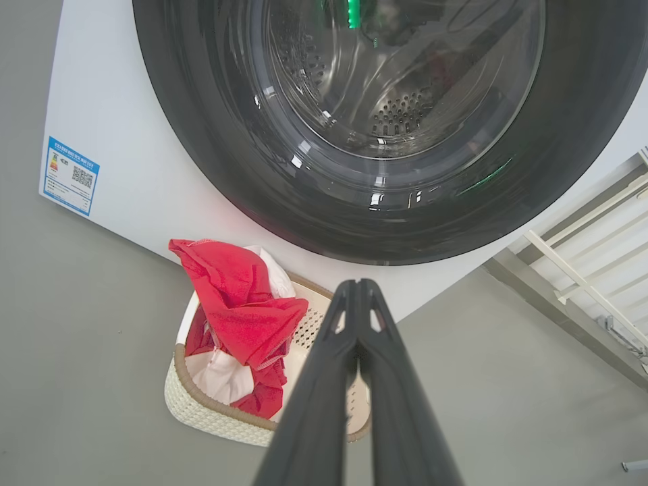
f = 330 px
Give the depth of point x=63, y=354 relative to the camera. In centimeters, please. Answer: That's 41.8 cm.
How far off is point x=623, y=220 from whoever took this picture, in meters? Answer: Maybe 1.248 m.
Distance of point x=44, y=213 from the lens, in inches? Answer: Somewhere near 20.0 in.
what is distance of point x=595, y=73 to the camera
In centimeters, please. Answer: Somewhere near 26.9 cm.
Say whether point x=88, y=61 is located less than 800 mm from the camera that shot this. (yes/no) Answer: yes
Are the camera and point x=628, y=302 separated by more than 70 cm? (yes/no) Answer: yes
